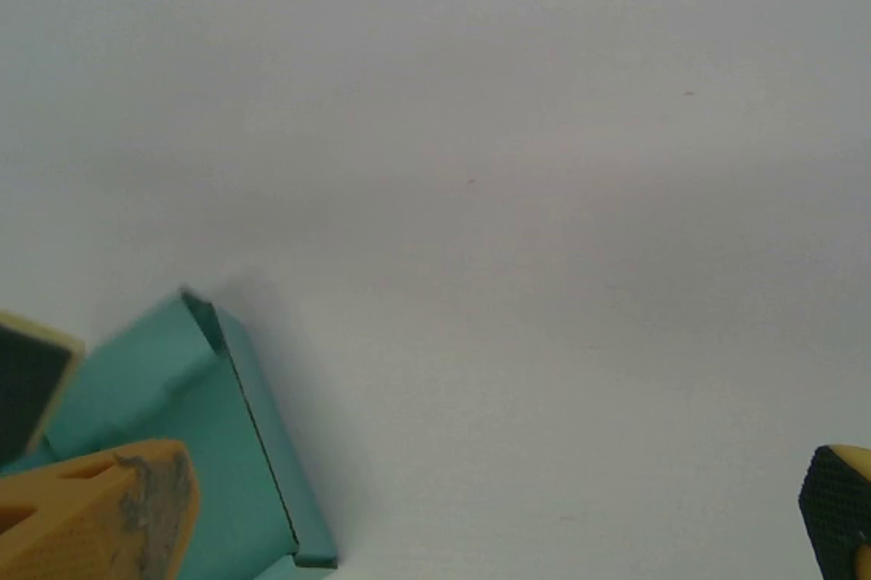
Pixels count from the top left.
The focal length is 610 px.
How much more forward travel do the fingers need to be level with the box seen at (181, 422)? About 18.7 centimetres.
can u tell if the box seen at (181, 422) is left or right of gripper Left.
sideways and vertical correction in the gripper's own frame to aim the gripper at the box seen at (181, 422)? Left 17.4 centimetres / down 15.8 centimetres.
